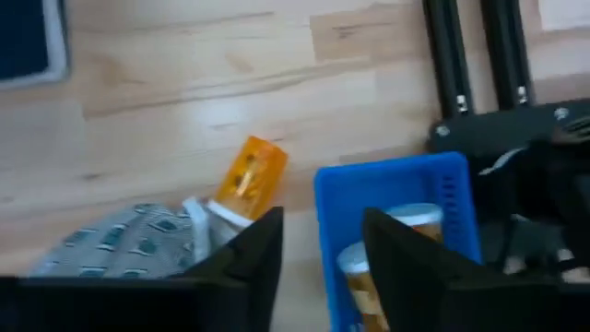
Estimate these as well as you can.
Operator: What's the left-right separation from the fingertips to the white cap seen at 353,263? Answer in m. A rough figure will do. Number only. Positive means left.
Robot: -0.03
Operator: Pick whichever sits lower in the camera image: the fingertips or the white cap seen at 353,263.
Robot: the white cap seen at 353,263
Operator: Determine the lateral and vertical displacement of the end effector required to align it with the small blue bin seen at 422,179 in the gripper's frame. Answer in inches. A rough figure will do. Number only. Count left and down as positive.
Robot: -4, 2
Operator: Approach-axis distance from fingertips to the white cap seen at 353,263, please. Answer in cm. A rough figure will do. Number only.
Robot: 9
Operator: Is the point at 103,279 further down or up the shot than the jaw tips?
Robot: down
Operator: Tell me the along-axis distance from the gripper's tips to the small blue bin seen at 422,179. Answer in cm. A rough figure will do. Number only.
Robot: 15
